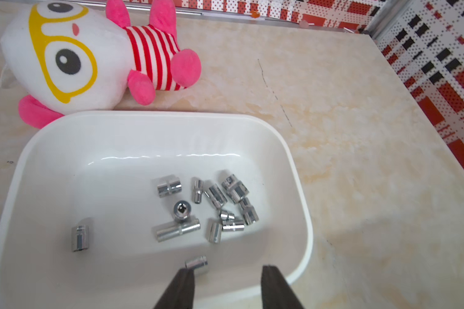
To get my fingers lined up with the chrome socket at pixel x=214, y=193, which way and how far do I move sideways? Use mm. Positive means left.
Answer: 14
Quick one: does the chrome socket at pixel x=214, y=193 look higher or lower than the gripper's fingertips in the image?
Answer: higher
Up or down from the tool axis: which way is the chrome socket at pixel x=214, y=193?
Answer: down
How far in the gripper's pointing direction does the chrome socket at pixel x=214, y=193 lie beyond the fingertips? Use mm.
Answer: 139
